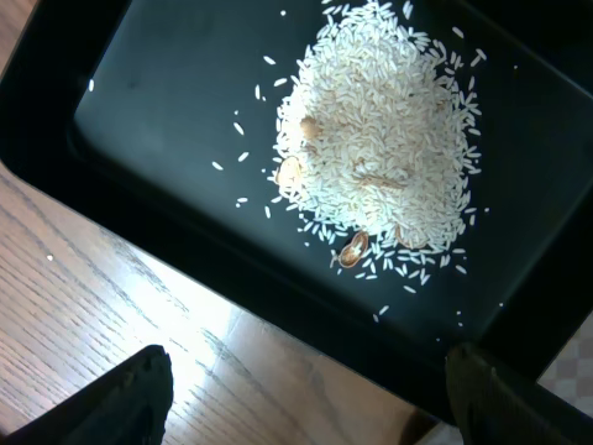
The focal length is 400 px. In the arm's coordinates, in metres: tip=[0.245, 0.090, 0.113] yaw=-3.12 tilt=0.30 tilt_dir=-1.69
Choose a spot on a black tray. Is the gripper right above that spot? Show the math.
Black tray: at (591, 99)
Going straight down, the gripper lands at: (296, 250)
Offset right in the image ≈ 0.151 m
Offset up in the image ≈ 0.080 m
Image right, in the arm's axes = (cos(yaw), sin(yaw)) = (cos(-3.12), sin(-3.12)) = (-1.000, -0.022)
Image up, in the arm's axes = (-sin(yaw), cos(yaw)) = (0.022, -1.000)
Move = offset right × image right + offset up × image up = 0.151 × (-1.000, -0.022) + 0.080 × (0.022, -1.000) = (-0.149, -0.083) m
New position = tip + move = (0.245, 0.090) + (-0.149, -0.083) = (0.096, 0.007) m
Length of the move = √((-0.149)² + (-0.083)²) = 0.171 m
Lined up (within 0.02 m)? 0.171 ≥ 0.02, so no
